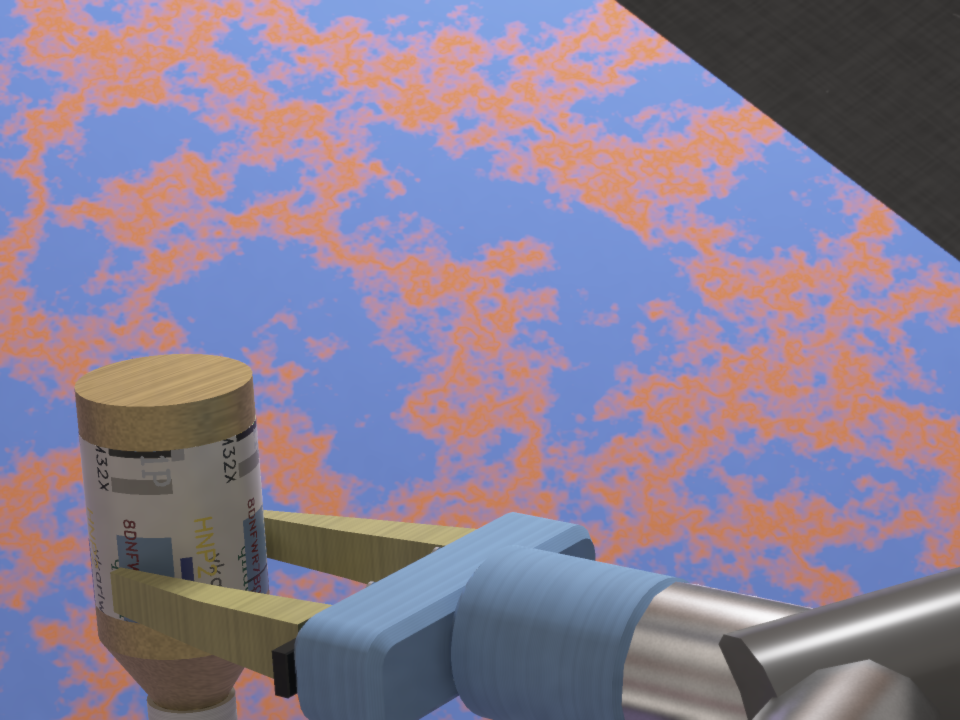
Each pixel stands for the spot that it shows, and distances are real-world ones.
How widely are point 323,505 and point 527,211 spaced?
0.19 meters

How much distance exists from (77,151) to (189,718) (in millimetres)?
419

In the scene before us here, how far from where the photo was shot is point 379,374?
1209mm

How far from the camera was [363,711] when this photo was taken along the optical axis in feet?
2.69

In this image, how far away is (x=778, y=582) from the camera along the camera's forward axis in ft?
3.77

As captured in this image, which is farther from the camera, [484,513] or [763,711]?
[484,513]

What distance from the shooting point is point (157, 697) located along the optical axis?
3.075ft

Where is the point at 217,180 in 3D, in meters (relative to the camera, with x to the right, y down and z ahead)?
(-0.119, -0.082, 1.277)

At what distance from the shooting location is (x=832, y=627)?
76.9 cm

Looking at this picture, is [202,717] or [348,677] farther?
[202,717]

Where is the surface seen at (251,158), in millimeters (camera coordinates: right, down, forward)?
(-105, -92, 1286)

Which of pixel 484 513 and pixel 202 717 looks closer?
pixel 202 717

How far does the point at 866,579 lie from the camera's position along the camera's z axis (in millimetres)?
1150

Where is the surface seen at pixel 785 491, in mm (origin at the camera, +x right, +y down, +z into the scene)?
(128, 55, 1176)

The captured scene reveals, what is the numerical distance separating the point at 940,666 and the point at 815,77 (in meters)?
1.59

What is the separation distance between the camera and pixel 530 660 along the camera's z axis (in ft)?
2.70

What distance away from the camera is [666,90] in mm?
1320

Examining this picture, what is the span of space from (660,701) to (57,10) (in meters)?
0.66

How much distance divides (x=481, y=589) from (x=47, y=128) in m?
0.53

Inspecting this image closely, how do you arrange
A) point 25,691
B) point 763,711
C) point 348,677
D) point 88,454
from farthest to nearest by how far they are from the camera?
point 25,691 > point 88,454 > point 348,677 > point 763,711

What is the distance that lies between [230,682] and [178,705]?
1.9cm

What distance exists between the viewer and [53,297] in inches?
48.48

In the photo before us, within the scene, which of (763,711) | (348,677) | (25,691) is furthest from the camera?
(25,691)
